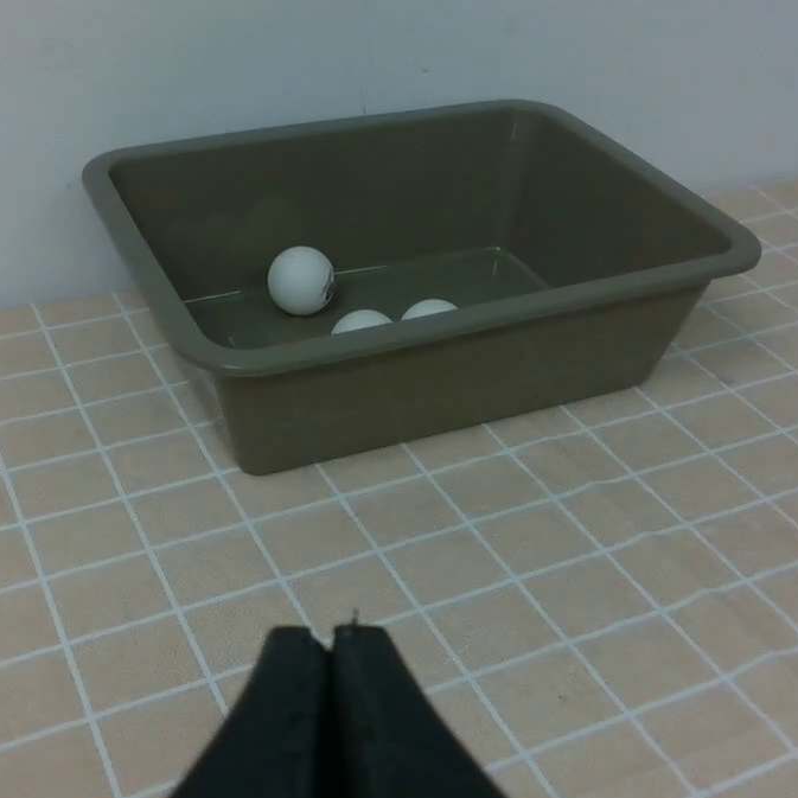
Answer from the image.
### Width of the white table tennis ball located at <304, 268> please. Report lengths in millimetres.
38

